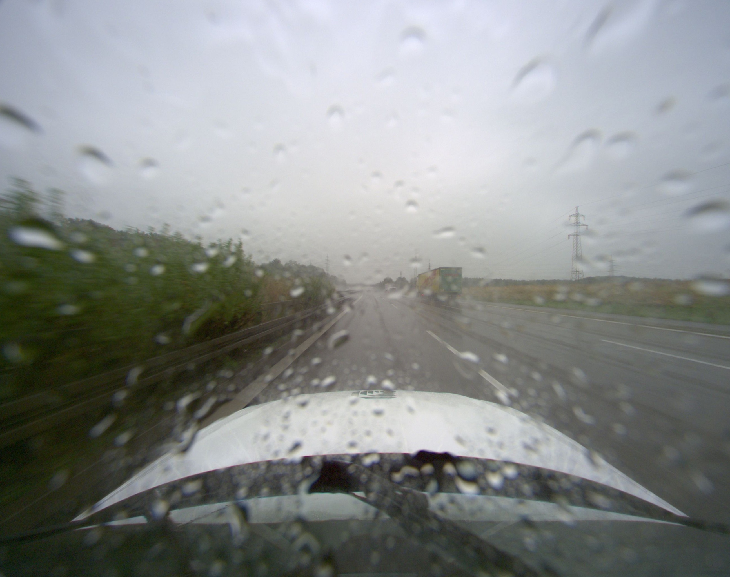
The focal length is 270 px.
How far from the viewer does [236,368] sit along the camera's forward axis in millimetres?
4674

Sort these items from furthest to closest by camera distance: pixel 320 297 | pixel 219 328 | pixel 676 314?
pixel 676 314, pixel 320 297, pixel 219 328

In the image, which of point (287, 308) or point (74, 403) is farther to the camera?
point (287, 308)

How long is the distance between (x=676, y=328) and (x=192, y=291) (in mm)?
14582

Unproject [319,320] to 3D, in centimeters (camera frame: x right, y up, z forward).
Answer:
(-225, -149, 1220)

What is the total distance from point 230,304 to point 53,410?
2.28m

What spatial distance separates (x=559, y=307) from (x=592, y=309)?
3.11 metres

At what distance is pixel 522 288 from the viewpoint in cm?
3447

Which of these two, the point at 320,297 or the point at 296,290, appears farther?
the point at 320,297

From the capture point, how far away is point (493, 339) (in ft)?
26.1

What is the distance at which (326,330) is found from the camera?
10248 millimetres

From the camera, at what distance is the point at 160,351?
305cm

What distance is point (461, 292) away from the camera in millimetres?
29445

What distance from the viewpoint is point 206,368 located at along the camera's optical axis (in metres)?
4.59

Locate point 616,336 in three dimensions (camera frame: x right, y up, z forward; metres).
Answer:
(7.56, -1.49, 8.37)

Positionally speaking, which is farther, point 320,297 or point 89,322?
point 320,297

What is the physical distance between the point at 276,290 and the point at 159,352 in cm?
544

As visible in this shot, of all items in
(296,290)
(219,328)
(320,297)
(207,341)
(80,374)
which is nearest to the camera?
(80,374)

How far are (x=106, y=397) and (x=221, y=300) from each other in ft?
5.81

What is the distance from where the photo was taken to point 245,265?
4921 mm

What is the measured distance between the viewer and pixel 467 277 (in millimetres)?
29306

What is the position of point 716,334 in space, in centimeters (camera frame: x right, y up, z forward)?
(1074, -145, 848)

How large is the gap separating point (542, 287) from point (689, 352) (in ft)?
87.7
